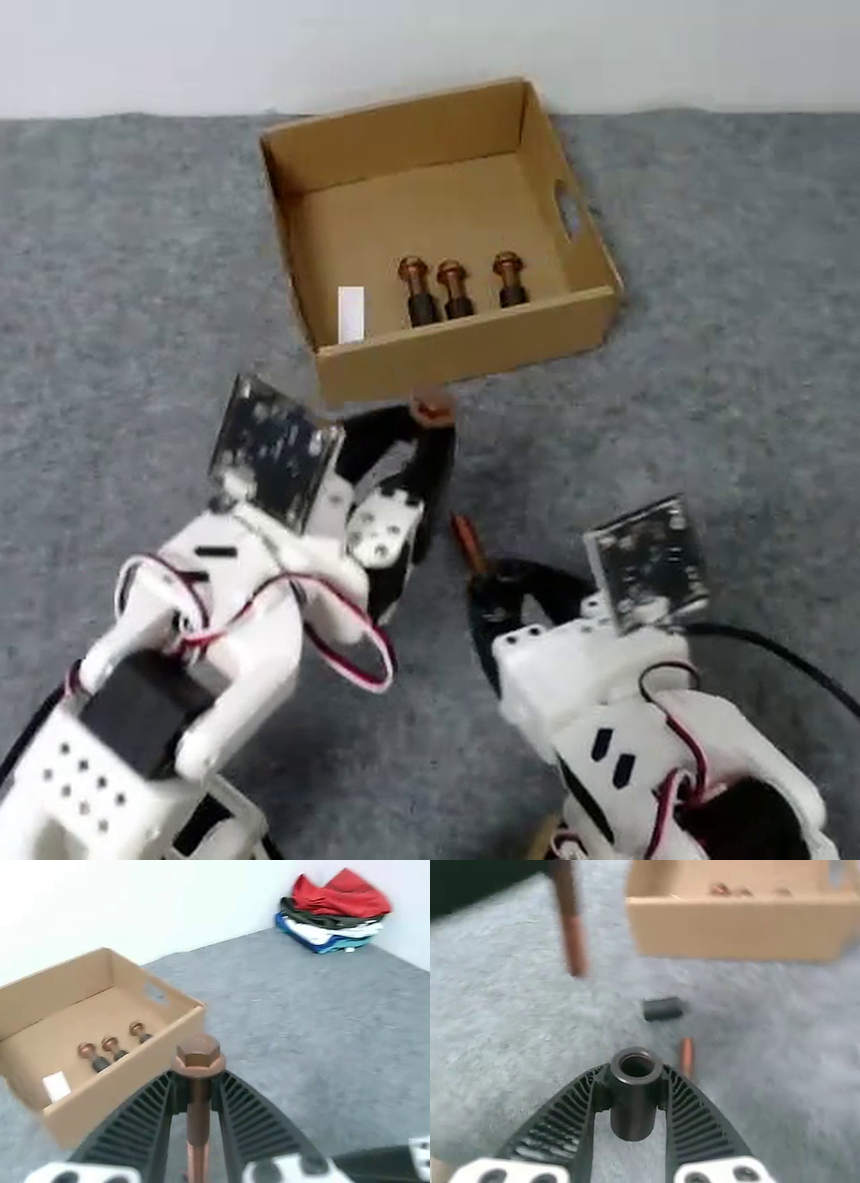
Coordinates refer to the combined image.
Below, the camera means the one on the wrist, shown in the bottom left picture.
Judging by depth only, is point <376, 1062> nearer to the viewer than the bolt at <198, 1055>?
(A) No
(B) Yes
A
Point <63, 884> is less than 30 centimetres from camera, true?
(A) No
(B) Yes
A
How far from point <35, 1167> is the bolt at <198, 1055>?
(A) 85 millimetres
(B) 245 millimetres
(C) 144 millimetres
B
